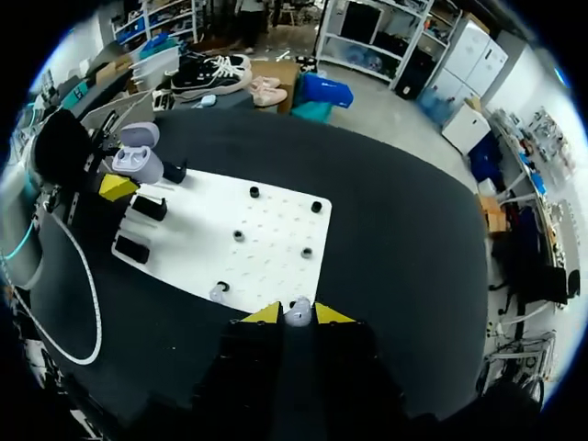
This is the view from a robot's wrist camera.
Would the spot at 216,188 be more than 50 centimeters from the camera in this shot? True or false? False.
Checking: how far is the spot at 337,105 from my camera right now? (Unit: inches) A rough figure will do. 43 inches.
